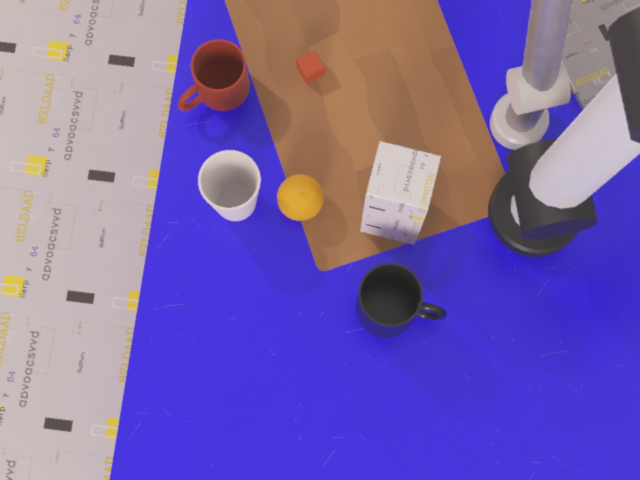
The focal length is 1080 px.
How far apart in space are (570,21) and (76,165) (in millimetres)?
1083

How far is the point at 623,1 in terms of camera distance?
1.540 meters

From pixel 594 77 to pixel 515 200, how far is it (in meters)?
0.273

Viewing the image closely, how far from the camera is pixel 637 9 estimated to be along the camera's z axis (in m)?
0.960

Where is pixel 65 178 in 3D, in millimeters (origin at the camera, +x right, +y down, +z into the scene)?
(-513, -124, 2185)

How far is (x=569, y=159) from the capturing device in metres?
1.184

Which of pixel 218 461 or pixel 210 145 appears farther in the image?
pixel 210 145

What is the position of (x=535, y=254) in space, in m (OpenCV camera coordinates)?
(0.288, 0.019, 1.447)

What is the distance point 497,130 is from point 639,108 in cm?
52.4

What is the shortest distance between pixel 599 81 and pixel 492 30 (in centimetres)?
16.6

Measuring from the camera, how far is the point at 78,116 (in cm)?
221.4

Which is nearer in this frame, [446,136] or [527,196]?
[527,196]

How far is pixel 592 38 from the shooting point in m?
1.528

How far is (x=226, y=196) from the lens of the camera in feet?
4.875

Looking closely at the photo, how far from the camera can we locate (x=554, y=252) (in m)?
1.456

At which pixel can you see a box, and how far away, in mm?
[399, 192], 1286 mm

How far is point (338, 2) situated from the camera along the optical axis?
5.090ft
